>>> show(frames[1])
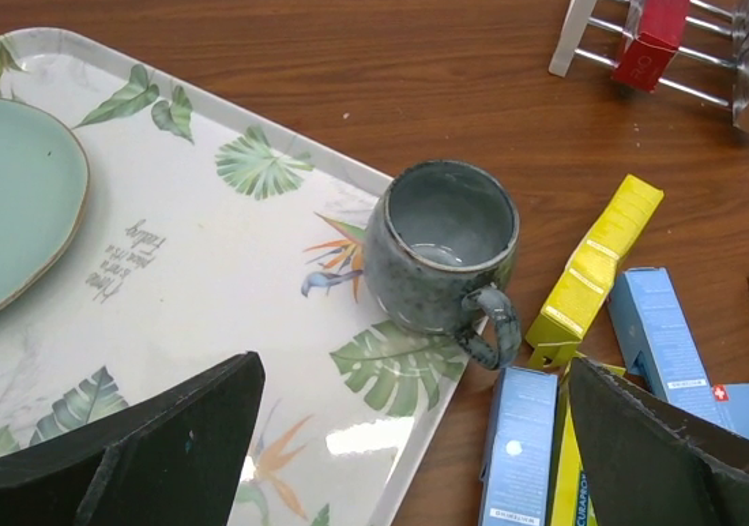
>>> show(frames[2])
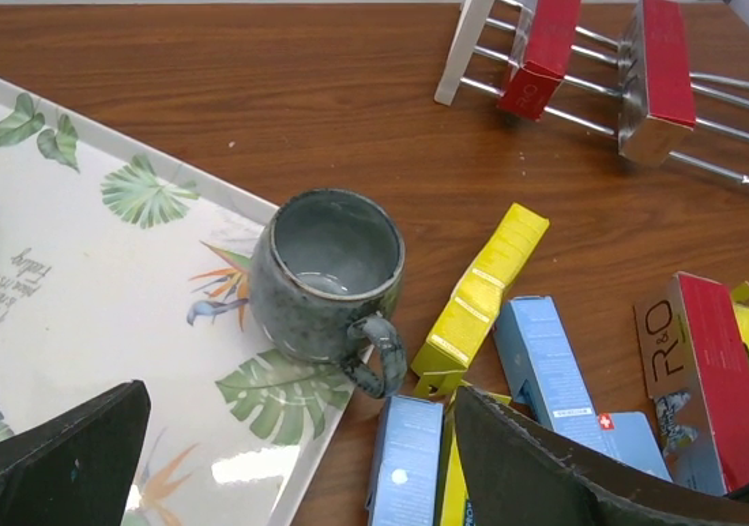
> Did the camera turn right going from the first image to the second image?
yes
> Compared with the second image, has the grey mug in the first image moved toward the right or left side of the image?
right
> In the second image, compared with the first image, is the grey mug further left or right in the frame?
left
